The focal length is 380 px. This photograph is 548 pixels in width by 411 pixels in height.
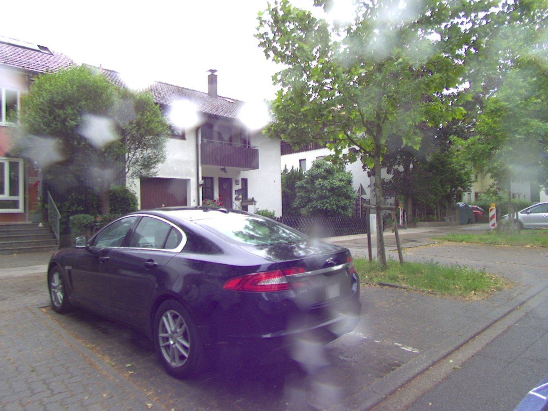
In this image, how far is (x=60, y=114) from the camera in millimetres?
9813

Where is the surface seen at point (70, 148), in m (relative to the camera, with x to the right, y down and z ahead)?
(-6.74, -1.82, 12.01)

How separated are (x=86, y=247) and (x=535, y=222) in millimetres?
24154

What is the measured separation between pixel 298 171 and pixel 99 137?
73.0ft

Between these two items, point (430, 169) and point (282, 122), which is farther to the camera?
point (430, 169)

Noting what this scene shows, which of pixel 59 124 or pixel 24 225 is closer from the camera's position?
pixel 59 124

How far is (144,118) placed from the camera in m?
11.5

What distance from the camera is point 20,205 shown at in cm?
1396

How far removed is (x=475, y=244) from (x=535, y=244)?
1927 mm

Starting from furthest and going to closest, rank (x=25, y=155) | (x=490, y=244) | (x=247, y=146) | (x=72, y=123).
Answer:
(x=247, y=146) > (x=490, y=244) > (x=25, y=155) > (x=72, y=123)

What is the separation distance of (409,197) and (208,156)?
563 inches

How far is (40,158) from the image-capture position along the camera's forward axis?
10179 millimetres

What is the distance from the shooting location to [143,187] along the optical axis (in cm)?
1569

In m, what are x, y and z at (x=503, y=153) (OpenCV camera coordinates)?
(9.05, -2.00, 16.28)

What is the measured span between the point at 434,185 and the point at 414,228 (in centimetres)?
415

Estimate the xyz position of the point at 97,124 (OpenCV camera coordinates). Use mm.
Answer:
(-5043, -2229, 10455)

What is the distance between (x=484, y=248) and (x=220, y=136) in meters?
12.8

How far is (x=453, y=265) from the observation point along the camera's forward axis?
28.5 ft

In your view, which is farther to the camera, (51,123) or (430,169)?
(430,169)

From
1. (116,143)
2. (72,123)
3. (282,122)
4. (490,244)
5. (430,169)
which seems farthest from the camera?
(430,169)

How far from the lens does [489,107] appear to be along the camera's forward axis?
16.4 metres

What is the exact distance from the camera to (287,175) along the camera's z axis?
31.5 metres

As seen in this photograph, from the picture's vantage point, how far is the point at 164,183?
53.8 ft
